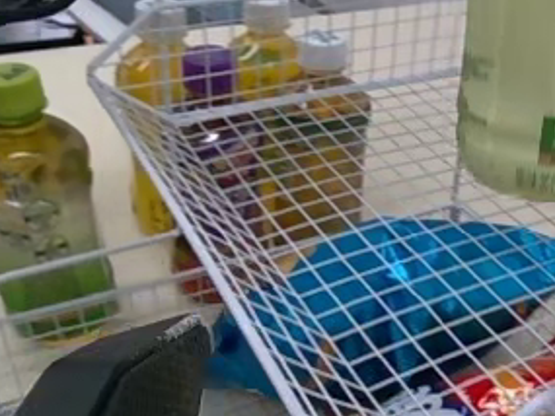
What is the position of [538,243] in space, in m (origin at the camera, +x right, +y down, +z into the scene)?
(0.132, 0.018, 0.371)

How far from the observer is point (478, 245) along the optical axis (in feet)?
1.219

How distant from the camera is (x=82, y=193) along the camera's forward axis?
437 mm

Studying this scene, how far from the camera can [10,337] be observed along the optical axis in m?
0.478

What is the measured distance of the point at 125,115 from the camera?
325mm

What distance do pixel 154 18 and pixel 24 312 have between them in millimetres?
186

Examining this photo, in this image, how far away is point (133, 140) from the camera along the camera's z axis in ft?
0.961

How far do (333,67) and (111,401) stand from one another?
40.3cm

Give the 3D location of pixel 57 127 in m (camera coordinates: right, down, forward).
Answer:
(-0.114, -0.042, 0.435)

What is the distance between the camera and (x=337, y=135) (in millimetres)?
462

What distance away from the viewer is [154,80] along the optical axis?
0.390 m

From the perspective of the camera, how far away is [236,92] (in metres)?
0.423

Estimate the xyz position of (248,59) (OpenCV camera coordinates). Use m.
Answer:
(-0.014, -0.079, 0.426)

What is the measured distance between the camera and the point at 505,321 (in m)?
0.362
